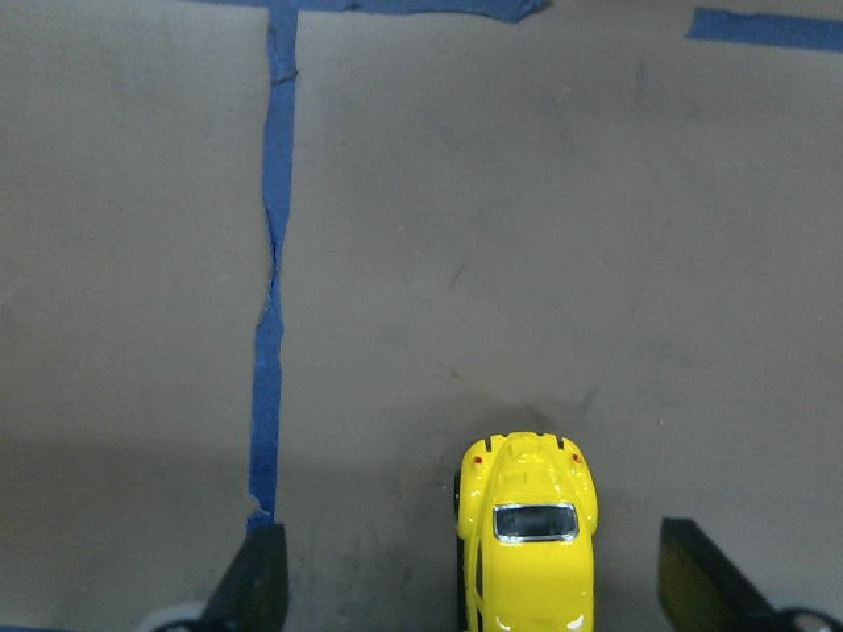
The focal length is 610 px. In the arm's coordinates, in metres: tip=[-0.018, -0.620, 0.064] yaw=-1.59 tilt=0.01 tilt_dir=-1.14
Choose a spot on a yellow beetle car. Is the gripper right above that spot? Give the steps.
Yellow beetle car: pixel (524, 497)
Where the gripper would land: (460, 482)
Error right in the picture ≈ 0.020 m
Error up in the picture ≈ -0.002 m
Picture right, in the arm's axes = (cos(yaw), sin(yaw)) = (cos(-1.59), sin(-1.59)) = (-0.019, -1.000)
Picture up, in the arm's axes = (-sin(yaw), cos(yaw)) = (1.000, -0.019)
Move = error right × picture right + error up × picture up = 0.020 × (-0.019, -1.000) + (-0.002) × (1.000, -0.019) = (-0.002, -0.020) m
Target = tip + move = (-0.018, -0.620) + (-0.002, -0.020) = (-0.020, -0.640) m
Length of the move = √((-0.002)² + (-0.020)²) = 0.02010 m
Lined up (within 0.02 m)? 0.02010 ≥ 0.02, so no
